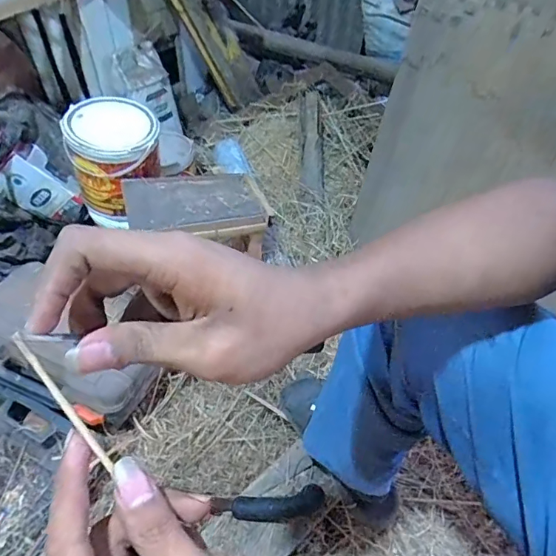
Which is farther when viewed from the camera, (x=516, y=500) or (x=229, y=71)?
(x=229, y=71)

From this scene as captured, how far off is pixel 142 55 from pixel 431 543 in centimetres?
140.0

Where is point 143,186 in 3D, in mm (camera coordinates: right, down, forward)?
(-265, -180, 918)

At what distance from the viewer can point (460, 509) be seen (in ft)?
2.569

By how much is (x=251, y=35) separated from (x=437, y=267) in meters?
1.747

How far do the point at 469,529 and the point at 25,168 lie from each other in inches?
47.46

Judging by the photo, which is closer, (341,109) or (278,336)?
(278,336)

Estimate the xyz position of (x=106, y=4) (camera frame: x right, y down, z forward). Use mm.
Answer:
(-444, -713, 1229)

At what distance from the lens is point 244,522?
2.293 feet

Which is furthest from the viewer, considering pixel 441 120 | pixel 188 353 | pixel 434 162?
pixel 434 162

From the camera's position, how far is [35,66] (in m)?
1.351

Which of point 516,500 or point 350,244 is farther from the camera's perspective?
point 350,244

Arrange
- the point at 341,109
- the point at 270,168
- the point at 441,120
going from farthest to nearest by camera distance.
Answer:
1. the point at 341,109
2. the point at 270,168
3. the point at 441,120

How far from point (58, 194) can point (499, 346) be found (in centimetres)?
108.8

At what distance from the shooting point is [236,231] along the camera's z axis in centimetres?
87.0

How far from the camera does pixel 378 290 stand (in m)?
0.264

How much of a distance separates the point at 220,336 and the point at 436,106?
2.806 ft

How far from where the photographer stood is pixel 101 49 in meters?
1.266

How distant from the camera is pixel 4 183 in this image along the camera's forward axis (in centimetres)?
110.5

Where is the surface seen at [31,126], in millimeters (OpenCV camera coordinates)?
(-586, -360, 1118)

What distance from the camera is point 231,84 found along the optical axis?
1416mm

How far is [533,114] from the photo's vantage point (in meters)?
0.856

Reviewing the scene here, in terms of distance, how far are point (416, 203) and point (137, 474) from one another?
43.32 inches
